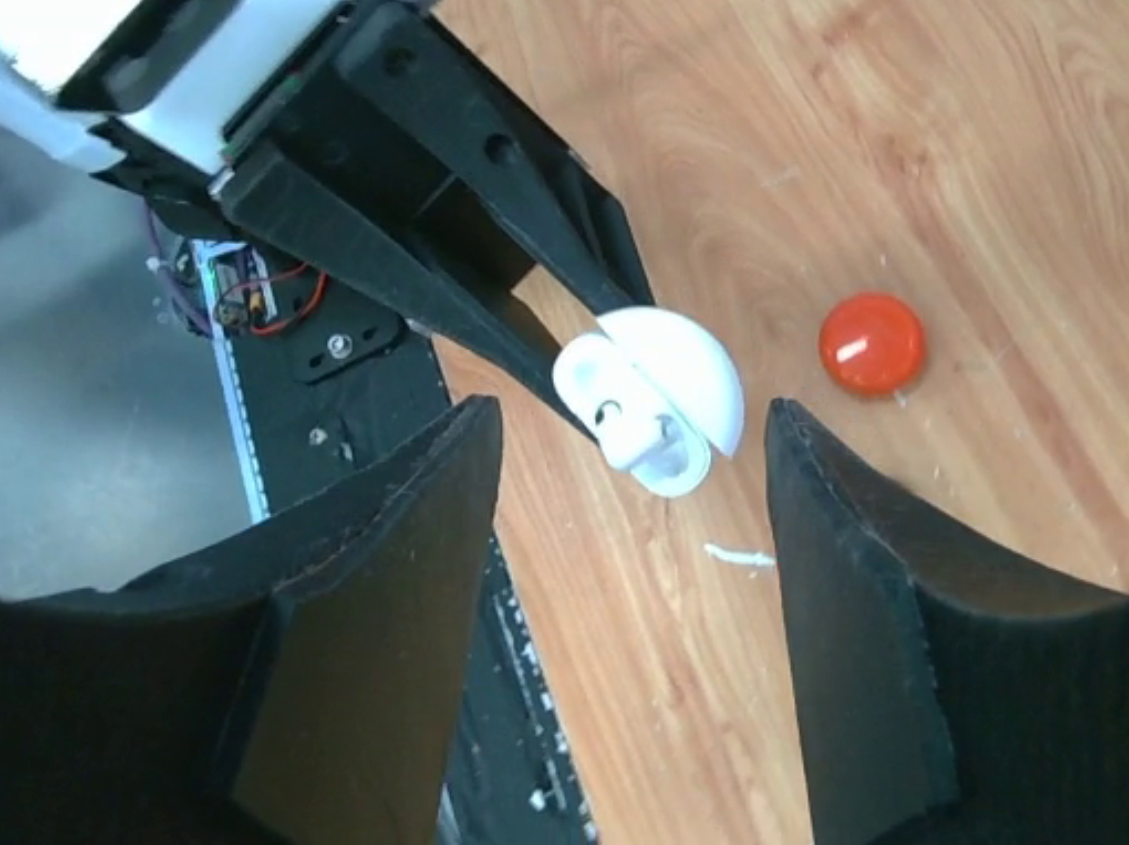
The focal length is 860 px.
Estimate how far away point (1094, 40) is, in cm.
43.8
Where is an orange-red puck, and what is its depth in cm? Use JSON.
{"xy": [875, 337], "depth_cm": 40.1}
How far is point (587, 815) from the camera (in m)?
0.388
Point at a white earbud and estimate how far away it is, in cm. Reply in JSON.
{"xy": [654, 386], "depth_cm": 20.8}
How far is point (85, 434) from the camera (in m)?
0.514
